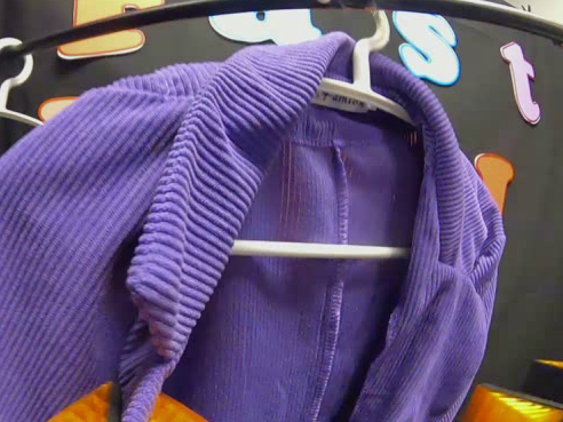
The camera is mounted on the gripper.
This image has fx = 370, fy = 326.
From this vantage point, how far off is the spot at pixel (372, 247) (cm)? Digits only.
21

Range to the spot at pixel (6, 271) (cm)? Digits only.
9

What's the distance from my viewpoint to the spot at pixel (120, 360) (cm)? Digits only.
12

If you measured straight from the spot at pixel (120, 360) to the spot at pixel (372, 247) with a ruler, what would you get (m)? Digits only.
0.15

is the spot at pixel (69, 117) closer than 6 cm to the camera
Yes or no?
No.

